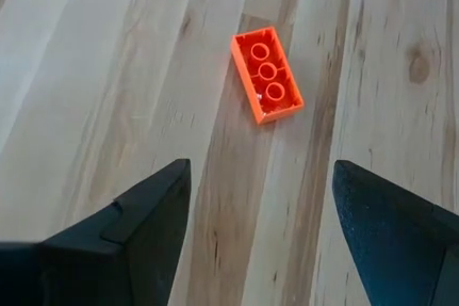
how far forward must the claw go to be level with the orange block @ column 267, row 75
approximately 15.1 cm

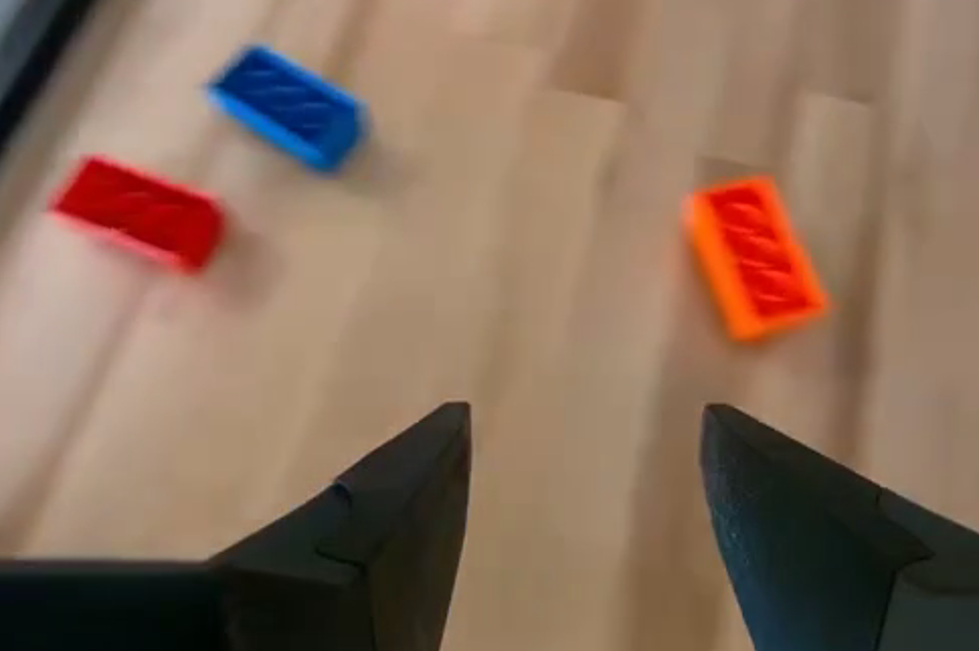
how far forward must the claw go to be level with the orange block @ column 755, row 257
approximately 16.8 cm

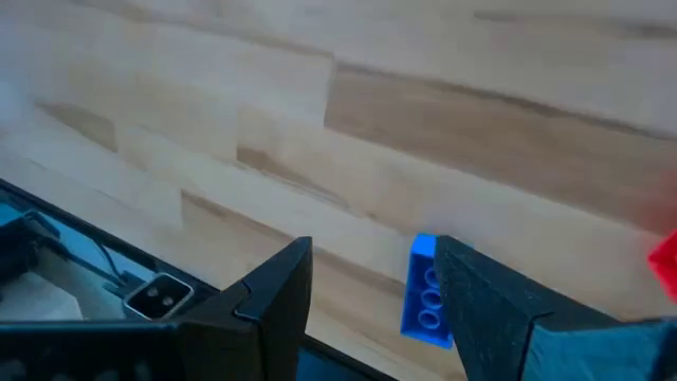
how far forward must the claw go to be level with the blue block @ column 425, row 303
approximately 7.1 cm

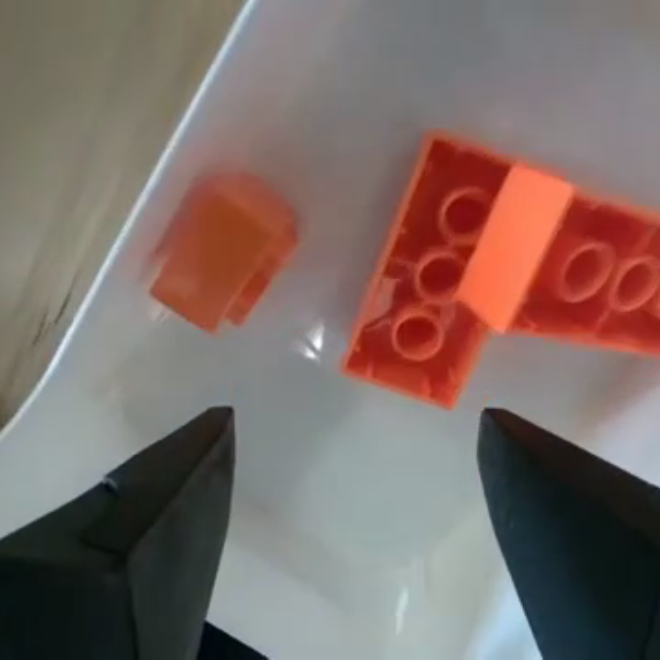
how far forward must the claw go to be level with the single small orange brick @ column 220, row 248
approximately 4.7 cm

